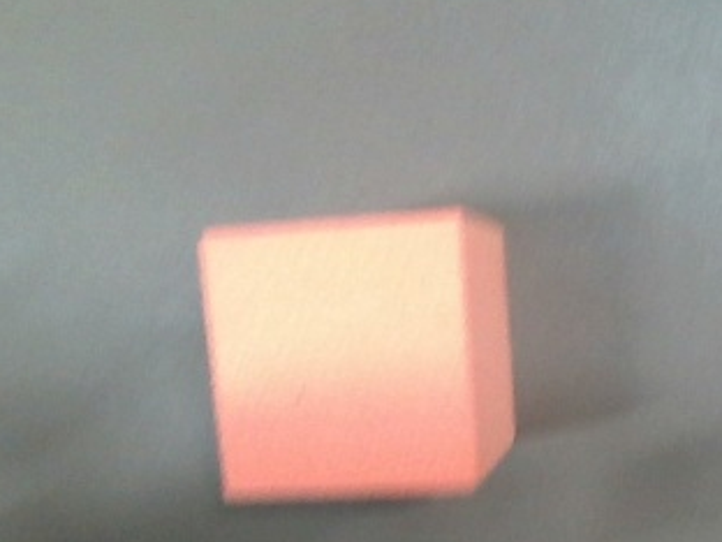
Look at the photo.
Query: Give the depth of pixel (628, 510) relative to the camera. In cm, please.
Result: 23.4
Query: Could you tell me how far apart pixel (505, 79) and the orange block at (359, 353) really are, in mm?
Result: 94
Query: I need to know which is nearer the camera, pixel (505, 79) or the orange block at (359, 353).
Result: orange block at (359, 353)
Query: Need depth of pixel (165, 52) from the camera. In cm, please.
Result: 27.4
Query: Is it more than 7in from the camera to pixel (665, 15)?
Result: yep
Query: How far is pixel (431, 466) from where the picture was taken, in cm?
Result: 19.0
